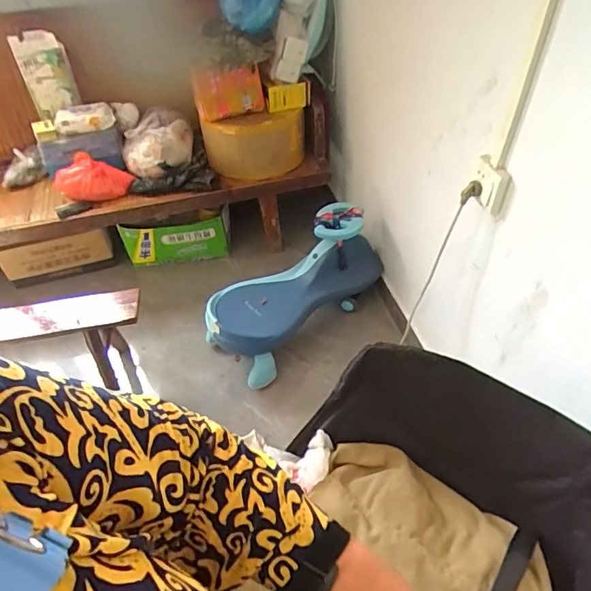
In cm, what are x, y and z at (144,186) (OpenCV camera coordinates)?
(-55.8, -40.4, 173.2)

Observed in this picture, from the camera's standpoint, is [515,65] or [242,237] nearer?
[515,65]

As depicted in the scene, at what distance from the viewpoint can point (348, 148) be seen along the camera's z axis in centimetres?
178.6

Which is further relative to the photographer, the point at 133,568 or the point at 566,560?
the point at 566,560

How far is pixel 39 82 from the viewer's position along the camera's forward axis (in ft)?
5.624

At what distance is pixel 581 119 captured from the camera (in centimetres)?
79.3

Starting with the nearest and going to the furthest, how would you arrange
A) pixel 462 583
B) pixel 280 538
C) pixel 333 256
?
pixel 280 538
pixel 462 583
pixel 333 256

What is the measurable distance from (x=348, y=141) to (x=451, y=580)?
1.456m

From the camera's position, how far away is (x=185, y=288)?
2.065 m

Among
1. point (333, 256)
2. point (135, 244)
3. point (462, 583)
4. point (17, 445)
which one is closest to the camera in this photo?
point (17, 445)

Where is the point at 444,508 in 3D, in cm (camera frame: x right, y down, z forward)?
(26.7, 38.1, 83.7)

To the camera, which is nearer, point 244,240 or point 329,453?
point 329,453

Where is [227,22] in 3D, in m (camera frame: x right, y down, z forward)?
(-0.221, -0.889, 1.526)

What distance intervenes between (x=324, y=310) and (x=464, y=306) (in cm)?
67.8

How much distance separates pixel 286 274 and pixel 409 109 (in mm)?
705

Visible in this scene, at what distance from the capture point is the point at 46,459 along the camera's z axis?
0.729 feet

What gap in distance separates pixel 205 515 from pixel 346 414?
0.706m

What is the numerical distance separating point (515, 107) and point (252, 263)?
134.0cm

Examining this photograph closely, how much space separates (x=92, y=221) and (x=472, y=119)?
132.1 cm

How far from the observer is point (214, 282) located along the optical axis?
209.2 centimetres

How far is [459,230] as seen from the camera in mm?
1108

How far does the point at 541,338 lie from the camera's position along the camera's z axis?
97.5cm

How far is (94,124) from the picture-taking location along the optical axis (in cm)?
161.7
